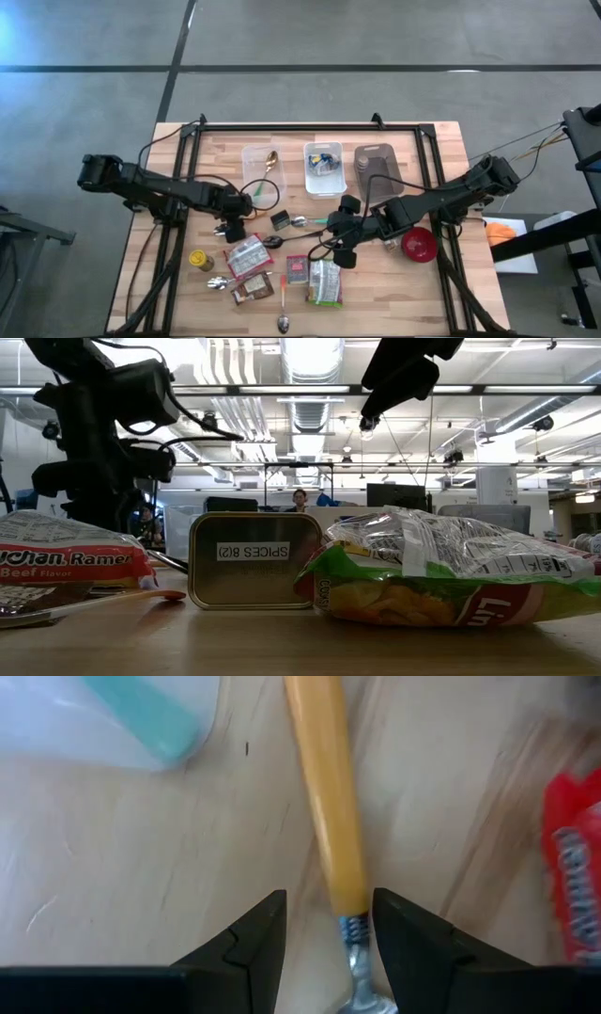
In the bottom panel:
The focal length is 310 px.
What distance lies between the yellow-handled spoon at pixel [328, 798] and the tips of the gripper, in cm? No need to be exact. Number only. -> 4
